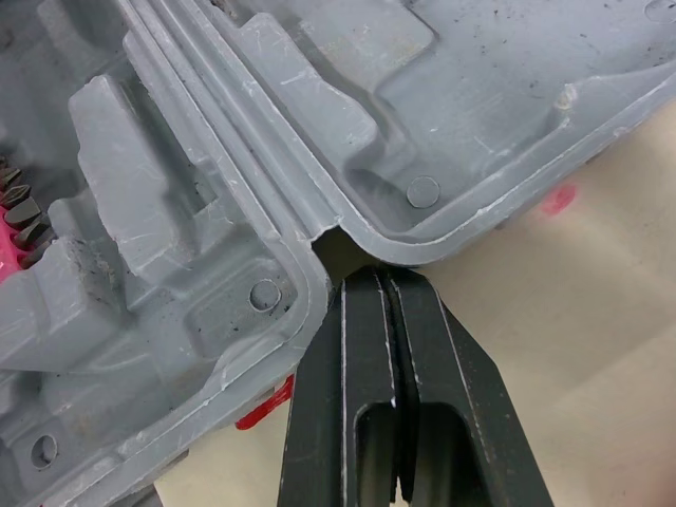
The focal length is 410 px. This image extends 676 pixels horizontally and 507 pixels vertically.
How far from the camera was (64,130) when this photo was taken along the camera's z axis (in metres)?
0.13

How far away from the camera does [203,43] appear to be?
11.0cm

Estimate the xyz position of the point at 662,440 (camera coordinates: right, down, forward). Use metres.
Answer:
(0.064, 0.038, 0.079)

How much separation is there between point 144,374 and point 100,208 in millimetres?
45

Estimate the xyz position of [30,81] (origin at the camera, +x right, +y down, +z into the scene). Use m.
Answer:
(-0.109, -0.059, 0.144)

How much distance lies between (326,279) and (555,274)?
52mm

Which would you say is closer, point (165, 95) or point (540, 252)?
point (540, 252)

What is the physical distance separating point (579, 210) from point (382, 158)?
0.153 ft

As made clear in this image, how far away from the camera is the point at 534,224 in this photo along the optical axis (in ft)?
0.31

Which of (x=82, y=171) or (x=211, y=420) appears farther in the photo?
(x=82, y=171)

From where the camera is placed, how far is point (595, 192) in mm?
93

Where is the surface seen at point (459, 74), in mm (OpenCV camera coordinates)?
(30, -44, 101)

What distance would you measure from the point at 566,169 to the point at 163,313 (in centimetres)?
10.1

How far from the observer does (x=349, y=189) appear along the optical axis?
91mm

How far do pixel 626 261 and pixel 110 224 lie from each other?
12.4 cm

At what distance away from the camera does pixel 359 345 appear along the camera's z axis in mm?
66

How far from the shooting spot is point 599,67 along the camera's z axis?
3.70 inches

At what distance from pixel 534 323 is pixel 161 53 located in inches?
4.73

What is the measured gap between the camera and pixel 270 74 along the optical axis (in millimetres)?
106

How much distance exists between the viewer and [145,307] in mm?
109
